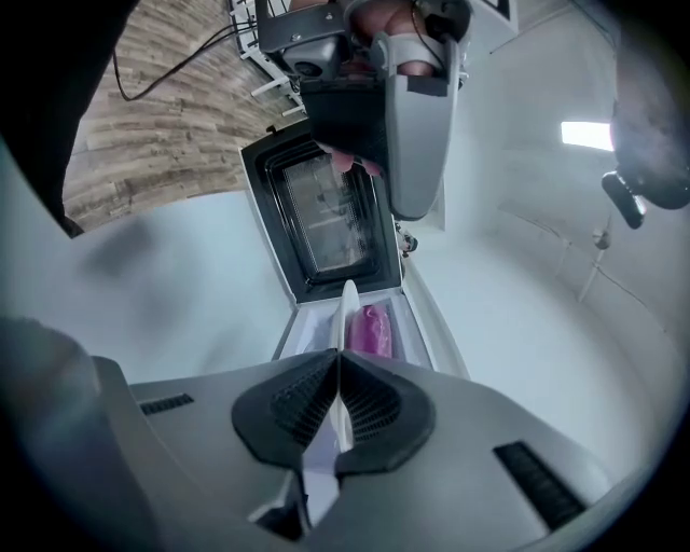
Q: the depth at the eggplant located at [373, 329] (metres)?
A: 0.148 metres
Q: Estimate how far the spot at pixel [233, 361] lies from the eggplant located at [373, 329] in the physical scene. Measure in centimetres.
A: 20.0 centimetres
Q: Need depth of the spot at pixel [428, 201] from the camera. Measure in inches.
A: 3.2 inches
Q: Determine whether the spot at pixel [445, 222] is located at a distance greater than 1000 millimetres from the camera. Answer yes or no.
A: Yes
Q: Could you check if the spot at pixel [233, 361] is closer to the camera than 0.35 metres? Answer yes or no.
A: Yes
